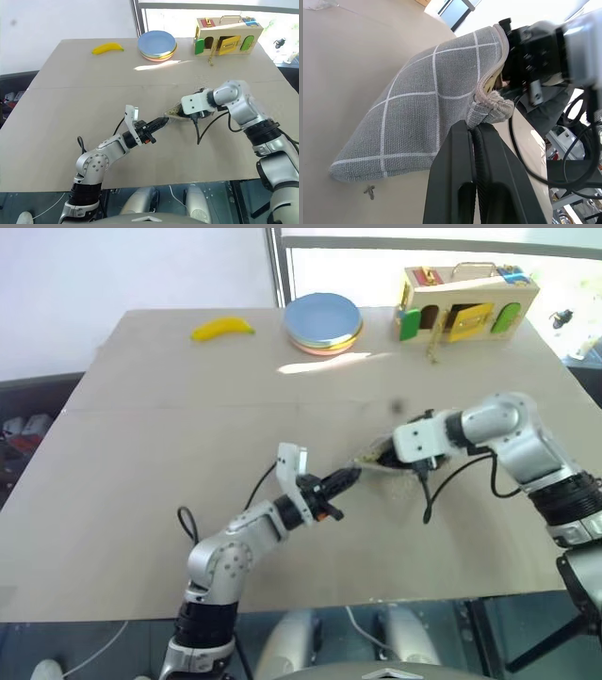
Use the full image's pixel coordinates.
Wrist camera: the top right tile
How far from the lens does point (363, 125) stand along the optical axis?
0.125m

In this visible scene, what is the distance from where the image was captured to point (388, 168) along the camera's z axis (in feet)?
0.367

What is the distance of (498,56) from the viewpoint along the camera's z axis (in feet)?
0.464

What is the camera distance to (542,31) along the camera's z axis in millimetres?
169

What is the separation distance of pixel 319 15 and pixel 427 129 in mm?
182

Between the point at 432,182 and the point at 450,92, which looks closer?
the point at 432,182

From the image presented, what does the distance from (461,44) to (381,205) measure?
0.430ft

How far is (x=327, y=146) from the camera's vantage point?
113mm

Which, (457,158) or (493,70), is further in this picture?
(493,70)

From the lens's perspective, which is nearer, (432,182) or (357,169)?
(432,182)

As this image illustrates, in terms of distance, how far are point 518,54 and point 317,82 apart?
17.3cm

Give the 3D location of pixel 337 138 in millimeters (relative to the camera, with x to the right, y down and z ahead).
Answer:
(-75, 17, 119)

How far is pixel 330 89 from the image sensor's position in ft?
0.470

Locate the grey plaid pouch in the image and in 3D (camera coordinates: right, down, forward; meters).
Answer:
[433,106], at (-0.013, -0.004, 0.129)

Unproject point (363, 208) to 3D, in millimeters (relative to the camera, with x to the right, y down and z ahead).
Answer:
(-51, 55, 106)

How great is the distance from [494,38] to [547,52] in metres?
0.056

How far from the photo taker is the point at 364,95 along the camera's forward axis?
0.162 metres

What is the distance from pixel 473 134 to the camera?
0.273ft
